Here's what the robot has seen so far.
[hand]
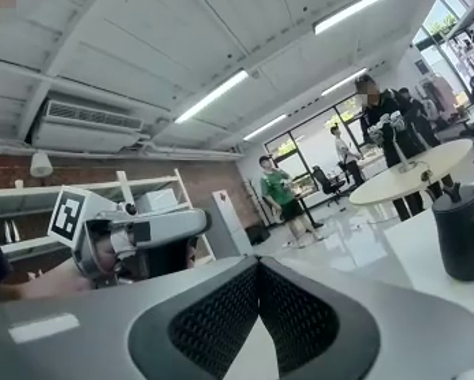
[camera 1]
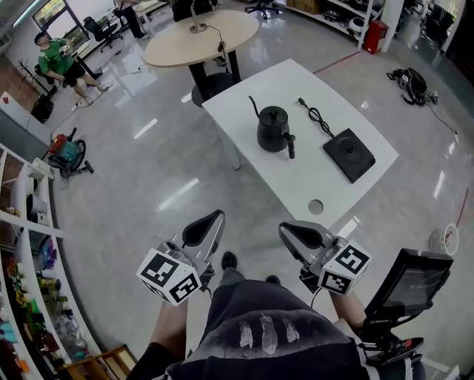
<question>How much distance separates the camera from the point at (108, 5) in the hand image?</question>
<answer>approx. 3.6 ft</answer>
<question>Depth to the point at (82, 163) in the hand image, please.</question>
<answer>approx. 8.0 ft</answer>
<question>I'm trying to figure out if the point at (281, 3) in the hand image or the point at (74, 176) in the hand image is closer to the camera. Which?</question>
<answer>the point at (281, 3) in the hand image</answer>
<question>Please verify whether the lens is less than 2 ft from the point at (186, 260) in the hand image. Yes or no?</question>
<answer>yes</answer>
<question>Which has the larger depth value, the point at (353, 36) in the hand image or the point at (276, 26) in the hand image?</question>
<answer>the point at (353, 36) in the hand image</answer>
